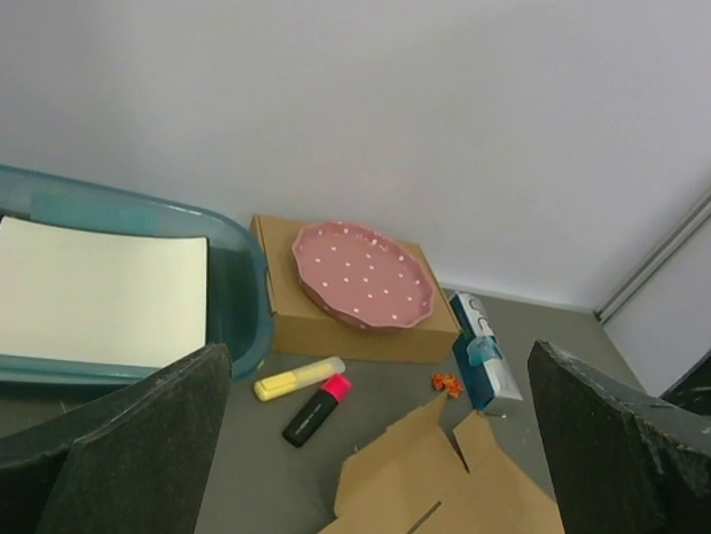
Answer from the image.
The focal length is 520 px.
In this image, the spot at pixel (x=141, y=200) is behind the spot at pixel (x=678, y=428) by roughly 52.2 cm.
The estimated distance from the spot at pixel (x=395, y=189) to the spot at pixel (x=27, y=228) is 45.2 cm.
Of the spot at pixel (x=395, y=189) and the spot at pixel (x=27, y=84), the one nearer the lens is the spot at pixel (x=27, y=84).
Along the camera's viewing axis, the spot at pixel (x=390, y=212) is 77.7 cm out.
